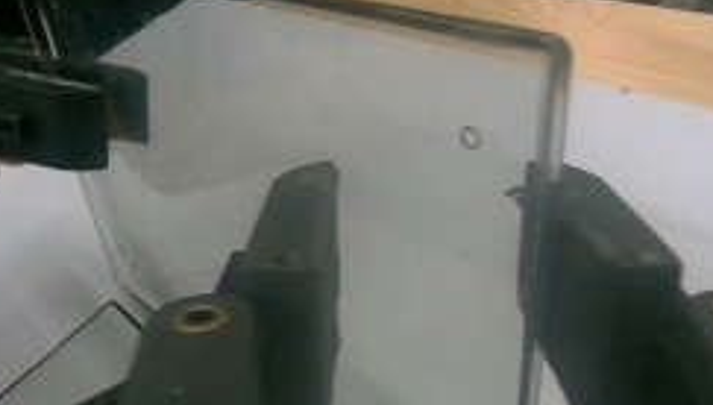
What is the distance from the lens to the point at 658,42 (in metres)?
0.36

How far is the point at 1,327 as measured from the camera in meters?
0.33

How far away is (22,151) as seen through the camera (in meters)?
0.18

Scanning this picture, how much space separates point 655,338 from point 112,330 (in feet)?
0.72

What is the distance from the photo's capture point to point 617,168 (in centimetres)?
27.1

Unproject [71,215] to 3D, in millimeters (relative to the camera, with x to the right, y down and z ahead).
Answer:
(-166, 8, 380)

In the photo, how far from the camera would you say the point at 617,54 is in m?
0.36

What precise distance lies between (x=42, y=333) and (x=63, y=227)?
0.260 ft

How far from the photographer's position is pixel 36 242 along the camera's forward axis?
0.37 m

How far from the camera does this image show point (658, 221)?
0.24m

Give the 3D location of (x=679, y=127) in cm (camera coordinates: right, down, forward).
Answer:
(14.4, -3.3, 27.7)

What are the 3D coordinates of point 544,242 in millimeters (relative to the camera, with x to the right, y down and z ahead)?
(24, 5, 81)

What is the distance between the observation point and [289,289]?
0.232 ft

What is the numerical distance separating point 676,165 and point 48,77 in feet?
0.77

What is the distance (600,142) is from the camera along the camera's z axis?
28.6cm
